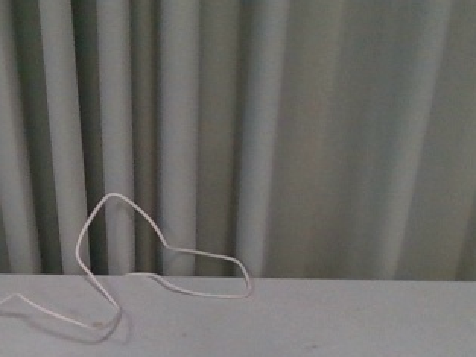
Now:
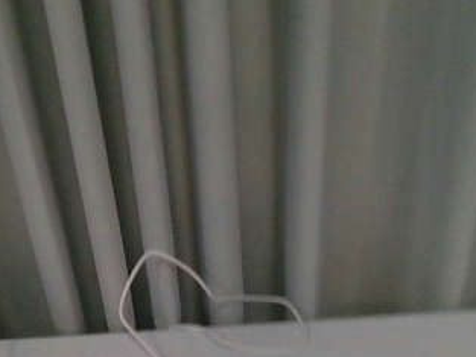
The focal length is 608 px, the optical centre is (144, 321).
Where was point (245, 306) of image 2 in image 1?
[197, 259]
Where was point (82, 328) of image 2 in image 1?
[39, 270]
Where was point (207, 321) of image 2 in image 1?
[160, 271]
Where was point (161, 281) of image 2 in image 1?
[119, 229]
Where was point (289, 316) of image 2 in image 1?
[237, 273]
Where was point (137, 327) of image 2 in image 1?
[92, 269]
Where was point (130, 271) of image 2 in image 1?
[89, 213]
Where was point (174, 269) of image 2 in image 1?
[131, 215]
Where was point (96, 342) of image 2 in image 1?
[51, 279]
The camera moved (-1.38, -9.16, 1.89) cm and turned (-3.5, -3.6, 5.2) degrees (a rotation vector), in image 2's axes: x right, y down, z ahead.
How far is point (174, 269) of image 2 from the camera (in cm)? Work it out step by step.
Match in image 1: (131, 215)
Lens distortion: small
Without the rotation = (131, 215) rotated by (3.5, 3.6, -5.2) degrees = (158, 176)
Disparity in y = 176 - 269 = -93 px
Pixels from centre = 176 - 321 = -145 px
Depth = (focal length * move down - pixels from centre * move ahead) / disparity = (608 * (-9.16) - (-145) * 1.89) / (-93) = (-5569.28 - (-274.05)) / (-93) = -5295.23 / (-93) = 56.9 cm
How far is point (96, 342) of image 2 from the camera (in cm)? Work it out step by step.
Match in image 1: (51, 279)
Lens distortion: small
Without the rotation = (51, 279) rotated by (3.5, 3.6, -5.2) degrees = (84, 249)
Disparity in y = 249 - 342 = -93 px
Pixels from centre = 249 - 321 = -72 px
Depth = (focal length * move down - pixels from centre * move ahead) / disparity = (608 * (-9.16) - (-72) * 1.89) / (-93) = (-5569.28 - (-136.08)) / (-93) = -5433.2 / (-93) = 58.4 cm
